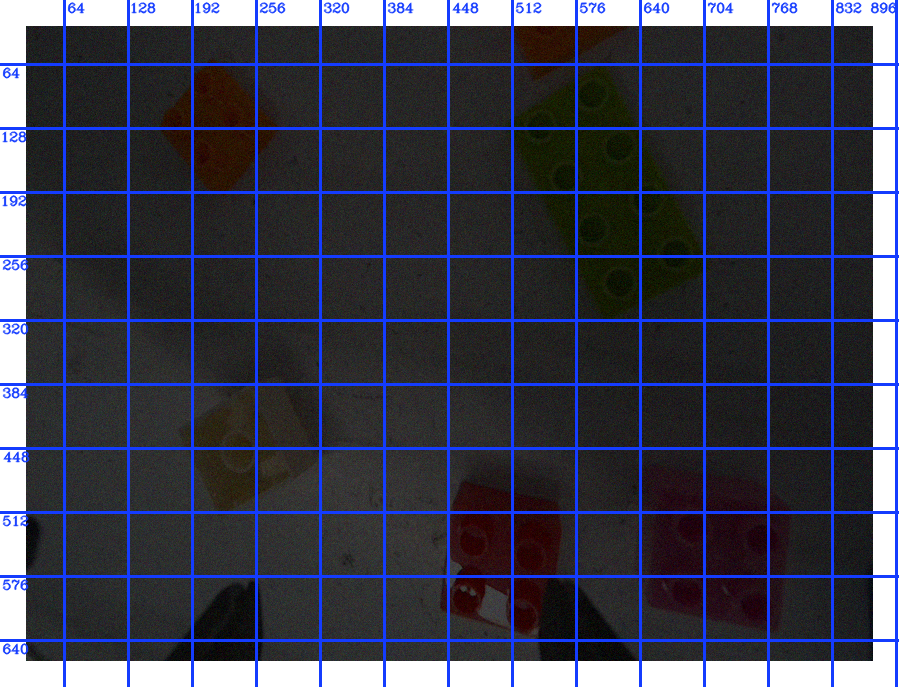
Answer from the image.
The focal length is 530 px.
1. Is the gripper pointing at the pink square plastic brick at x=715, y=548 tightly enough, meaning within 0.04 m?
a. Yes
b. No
b
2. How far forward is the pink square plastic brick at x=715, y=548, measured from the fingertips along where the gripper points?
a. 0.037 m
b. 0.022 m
a
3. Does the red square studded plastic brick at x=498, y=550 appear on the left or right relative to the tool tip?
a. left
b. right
b
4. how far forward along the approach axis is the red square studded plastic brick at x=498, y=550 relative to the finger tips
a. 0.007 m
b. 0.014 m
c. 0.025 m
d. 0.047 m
d
